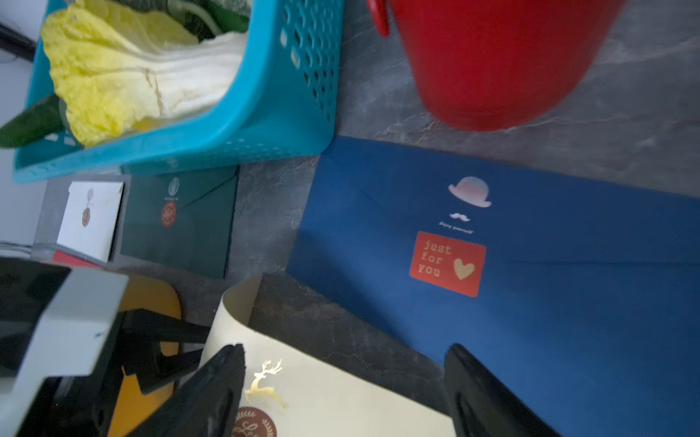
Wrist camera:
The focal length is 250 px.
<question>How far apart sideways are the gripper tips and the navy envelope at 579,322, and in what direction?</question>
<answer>right: 4.3 inches</answer>
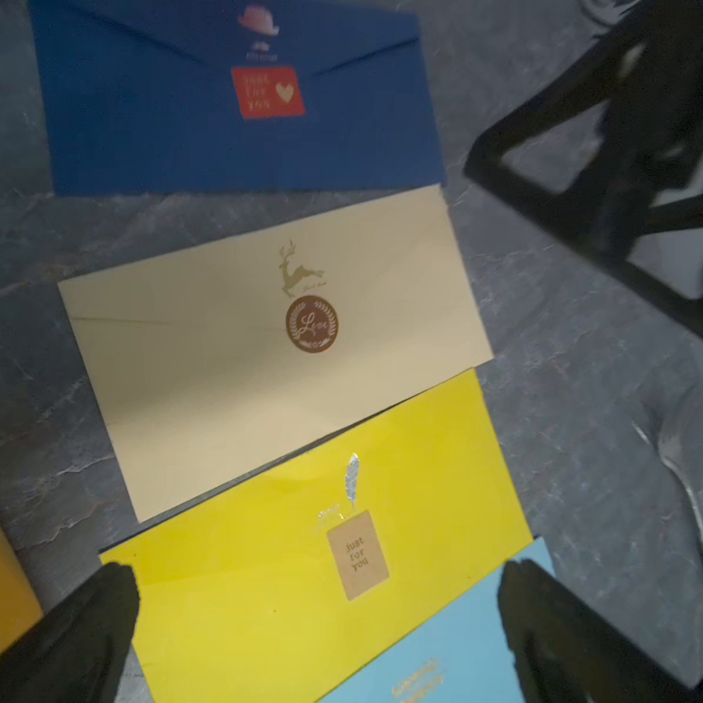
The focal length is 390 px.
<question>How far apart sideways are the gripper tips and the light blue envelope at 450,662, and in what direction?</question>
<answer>right: 3.1 inches</answer>
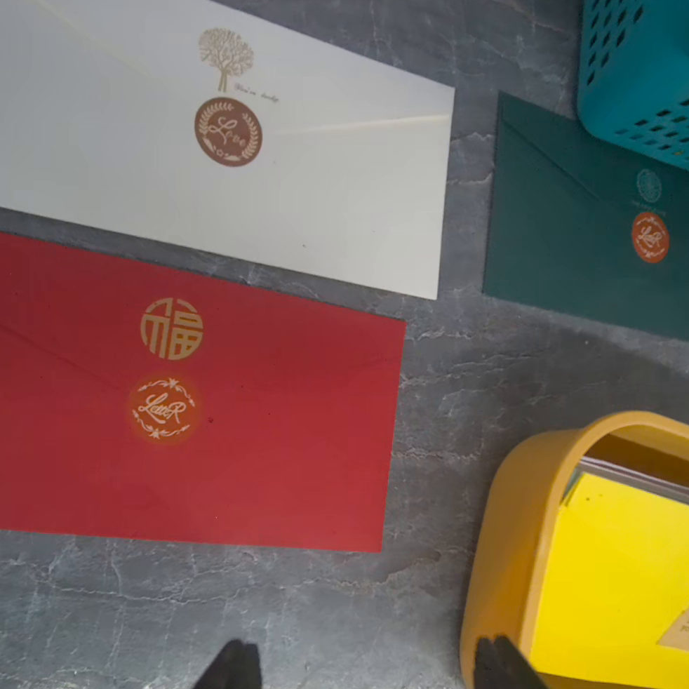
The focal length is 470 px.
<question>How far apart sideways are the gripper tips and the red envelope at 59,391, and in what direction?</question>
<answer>left: 4.9 inches</answer>
